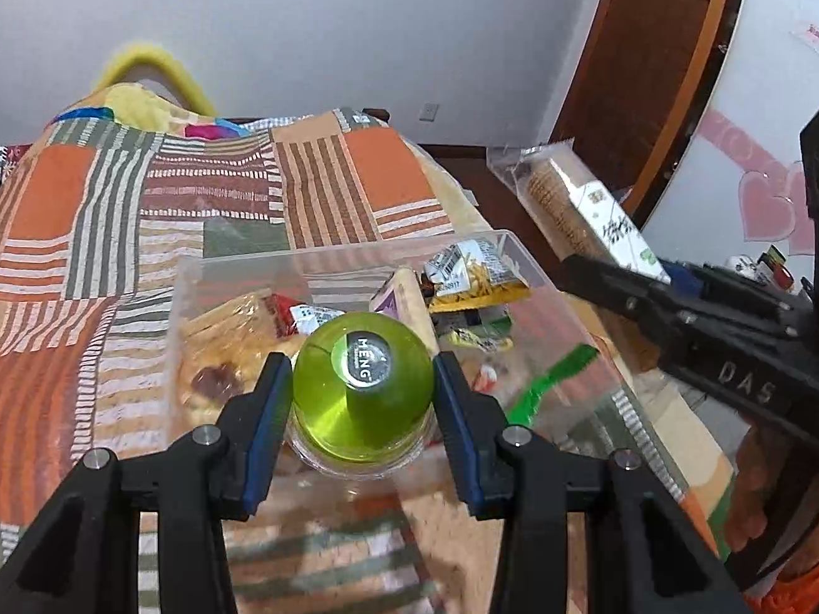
1. In the picture, is the cracker pack further left or further right than the green jelly cup?
[A] right
[B] left
A
2. If the green jelly cup is the reference, is the cracker pack farther from the camera or closer?
[A] farther
[B] closer
A
3. Does the green jelly cup have a width below 0.02 m?
[A] Yes
[B] No
B
4. is the cracker pack down or up from the green jelly cup in the frame
[A] down
[B] up
B
